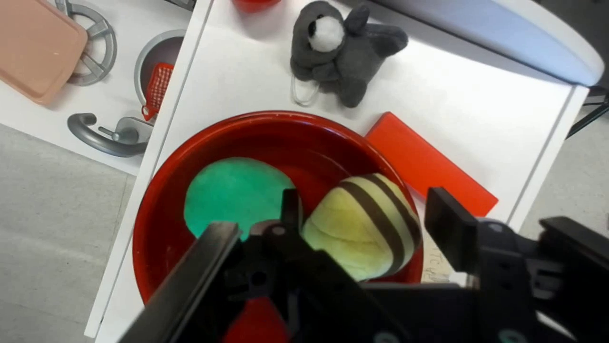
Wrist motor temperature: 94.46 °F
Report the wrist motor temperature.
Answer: 94.46 °F
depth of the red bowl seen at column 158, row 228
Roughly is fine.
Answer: Somewhere near 20 centimeters.
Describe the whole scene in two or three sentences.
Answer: A white surface holds a large red bowl with a green rounded object and a yellow item with dark stripes inside. A grey stuffed animal and a flat red block sit beside the bowl, and what looks like a toy kitchen with a small sink and faucet is at the left. Dark gripper parts cover the bottom of the view, and a grey tiled floor shows around the furniture.
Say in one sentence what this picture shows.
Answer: A gripper reaches over a red bowl holding a green rounded object and a yellow striped one, with a grey stuffed animal and a flat red block nearby on a white surface.
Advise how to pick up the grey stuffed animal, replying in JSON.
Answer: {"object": "grey stuffed animal", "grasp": "close the jaws around the middle of the body", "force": "gentle to moderate", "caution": "it looks soft and may deform, so check the grip before lifting"}
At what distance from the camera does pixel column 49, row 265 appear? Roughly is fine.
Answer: I'd estimate 113 centimeters.
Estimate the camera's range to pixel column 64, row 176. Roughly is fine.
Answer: It's about 109 centimeters away.
